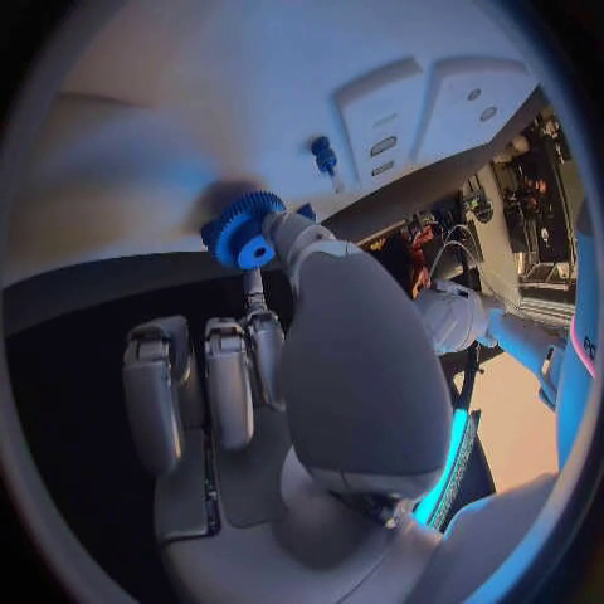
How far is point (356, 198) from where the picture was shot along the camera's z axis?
0.685 ft

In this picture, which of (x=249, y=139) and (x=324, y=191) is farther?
(x=324, y=191)

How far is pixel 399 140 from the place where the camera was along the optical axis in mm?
97

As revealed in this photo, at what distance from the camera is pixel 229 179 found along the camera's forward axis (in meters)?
0.095

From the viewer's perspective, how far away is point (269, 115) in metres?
0.064

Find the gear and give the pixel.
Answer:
[242, 230]

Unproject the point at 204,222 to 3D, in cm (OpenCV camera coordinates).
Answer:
(-7.7, -5.3, 12.3)

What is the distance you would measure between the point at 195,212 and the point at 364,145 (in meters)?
0.129

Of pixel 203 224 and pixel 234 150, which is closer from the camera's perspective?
pixel 234 150

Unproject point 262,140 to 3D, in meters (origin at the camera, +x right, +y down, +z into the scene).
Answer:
(-0.020, -0.073, 0.078)

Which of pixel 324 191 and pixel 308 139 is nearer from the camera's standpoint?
pixel 308 139

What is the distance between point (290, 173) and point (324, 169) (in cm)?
2.9

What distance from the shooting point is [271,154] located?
0.091m

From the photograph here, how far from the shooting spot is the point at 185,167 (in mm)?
69

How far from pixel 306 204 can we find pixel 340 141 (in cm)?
8.1

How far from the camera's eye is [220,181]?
0.093 metres

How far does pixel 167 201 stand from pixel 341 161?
0.432 ft

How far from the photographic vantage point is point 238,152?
79 mm

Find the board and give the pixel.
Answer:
(190, 115)
